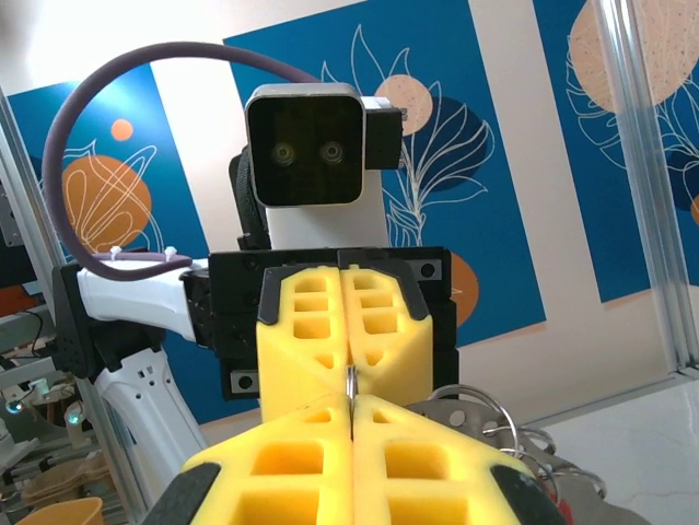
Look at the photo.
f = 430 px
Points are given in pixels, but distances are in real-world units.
Please estimate how far the point at 579,159 lies from the point at 437,311. Roughly is fine.
Answer: That's roughly 70 centimetres.
Report the depth value at the point at 101,138. Roughly is fine.
Answer: Roughly 69 centimetres.
Tell me how far into the scene the point at 579,159 sits, measured from the camera. Roughly is fine.
Answer: The point at 579,159 sits about 75 centimetres away.
Give me the depth of the point at 608,60. Roughly is fine.
Answer: Somewhere near 74 centimetres.
